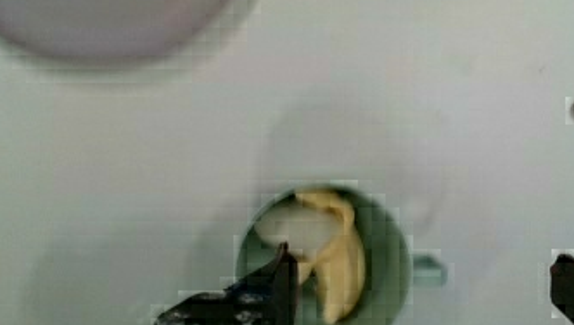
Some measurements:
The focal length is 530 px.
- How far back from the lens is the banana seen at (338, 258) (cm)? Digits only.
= 38.6
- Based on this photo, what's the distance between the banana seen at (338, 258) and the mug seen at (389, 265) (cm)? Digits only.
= 4.2
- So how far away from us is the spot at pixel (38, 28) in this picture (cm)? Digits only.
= 41.5
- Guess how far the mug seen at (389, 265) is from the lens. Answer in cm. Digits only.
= 39.5
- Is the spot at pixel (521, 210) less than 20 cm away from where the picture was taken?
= no
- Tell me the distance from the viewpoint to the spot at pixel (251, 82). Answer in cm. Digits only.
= 42.1
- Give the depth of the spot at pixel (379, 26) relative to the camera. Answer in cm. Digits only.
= 41.1
